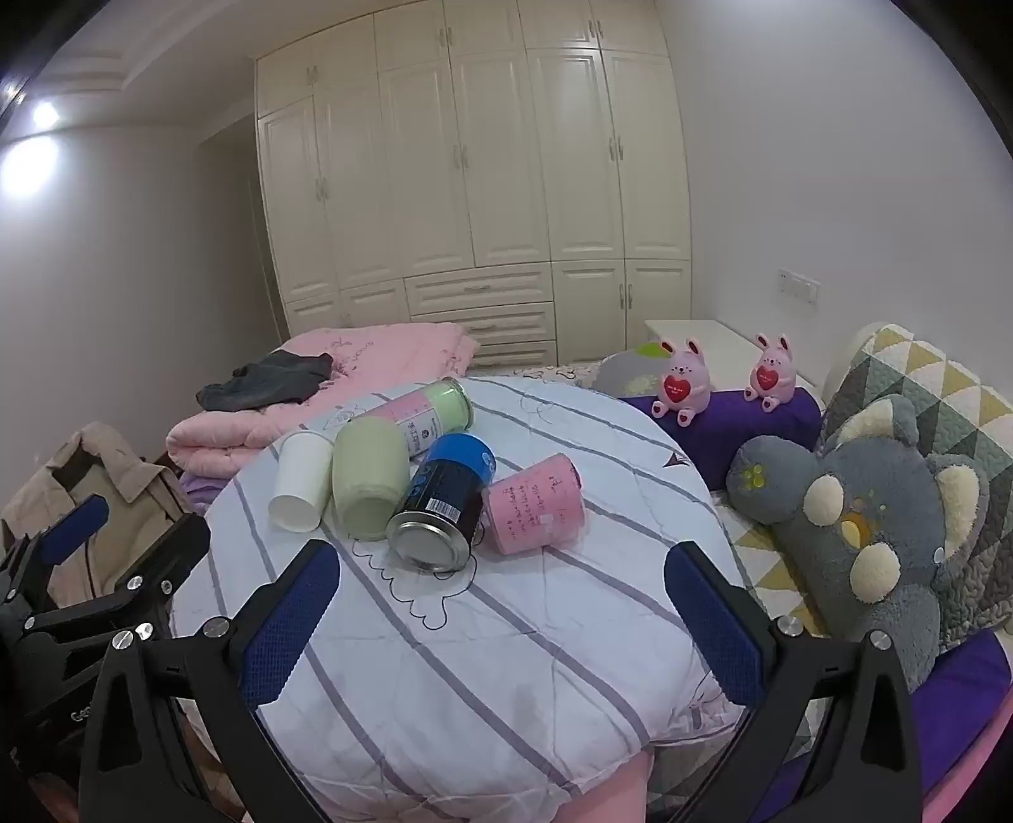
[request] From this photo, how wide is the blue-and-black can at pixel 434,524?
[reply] 5.7 centimeters
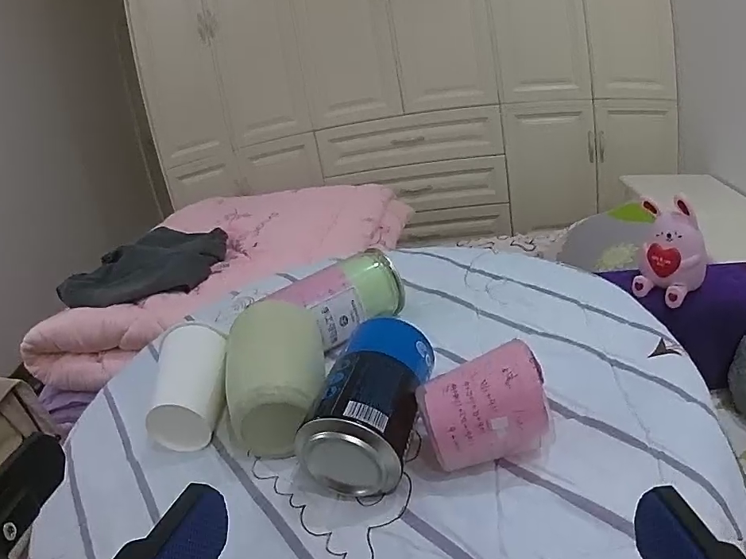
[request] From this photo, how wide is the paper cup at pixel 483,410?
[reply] 6.6 centimeters
